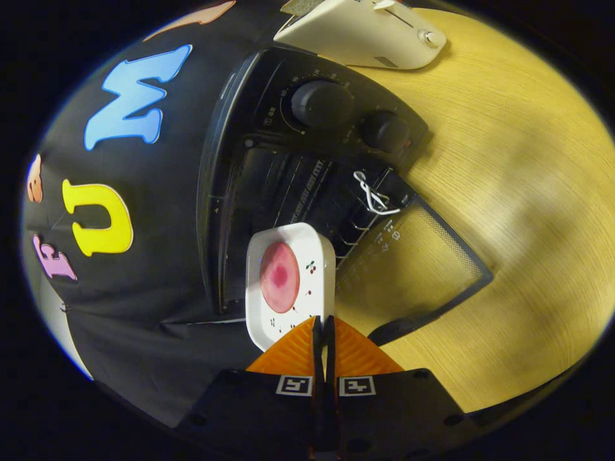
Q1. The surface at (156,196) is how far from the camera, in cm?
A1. Estimated at 47.8 centimetres.

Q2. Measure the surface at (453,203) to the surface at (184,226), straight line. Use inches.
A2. About 27.3 inches, straight-line.

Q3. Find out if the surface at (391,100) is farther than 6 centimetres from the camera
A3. Yes.

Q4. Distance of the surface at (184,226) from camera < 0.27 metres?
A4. No.

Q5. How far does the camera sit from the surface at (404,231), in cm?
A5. Roughly 21.3 centimetres.

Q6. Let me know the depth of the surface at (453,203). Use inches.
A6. About 6.5 inches.

